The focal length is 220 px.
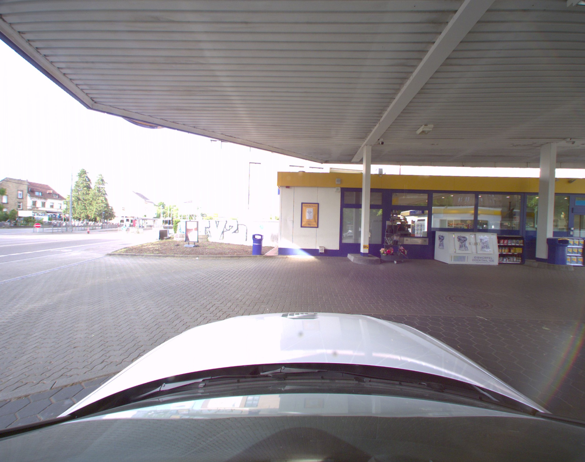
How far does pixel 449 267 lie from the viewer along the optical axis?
25.0 ft

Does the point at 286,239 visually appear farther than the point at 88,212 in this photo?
No

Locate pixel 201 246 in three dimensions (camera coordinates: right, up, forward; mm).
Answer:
(-6035, -1023, 13923)

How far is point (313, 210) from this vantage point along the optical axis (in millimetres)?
9348

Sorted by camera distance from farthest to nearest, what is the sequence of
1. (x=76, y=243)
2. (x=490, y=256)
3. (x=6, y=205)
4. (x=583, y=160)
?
(x=6, y=205)
(x=76, y=243)
(x=583, y=160)
(x=490, y=256)

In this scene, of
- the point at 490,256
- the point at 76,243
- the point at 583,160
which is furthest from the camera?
the point at 76,243

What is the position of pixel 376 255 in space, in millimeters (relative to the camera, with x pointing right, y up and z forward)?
(3374, -1076, 9287)

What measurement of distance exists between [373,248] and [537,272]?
16.6ft

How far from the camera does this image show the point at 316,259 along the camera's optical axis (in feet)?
28.9

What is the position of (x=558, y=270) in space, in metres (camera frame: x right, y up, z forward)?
(8.91, -1.37, 7.45)

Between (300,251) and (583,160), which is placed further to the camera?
(583,160)

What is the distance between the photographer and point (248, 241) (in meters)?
15.7

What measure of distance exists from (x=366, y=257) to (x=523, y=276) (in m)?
4.56

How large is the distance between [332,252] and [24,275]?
1062cm

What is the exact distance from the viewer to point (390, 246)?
8604 mm

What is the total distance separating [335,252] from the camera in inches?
368

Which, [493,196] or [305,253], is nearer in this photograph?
[305,253]

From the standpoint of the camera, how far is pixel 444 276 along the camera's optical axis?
6.43 m

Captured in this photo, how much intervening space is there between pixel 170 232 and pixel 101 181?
206 feet

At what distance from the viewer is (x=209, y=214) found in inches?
1520

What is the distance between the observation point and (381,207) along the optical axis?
30.5 ft

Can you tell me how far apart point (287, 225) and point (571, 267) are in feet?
35.1

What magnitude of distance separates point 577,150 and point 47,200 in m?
105
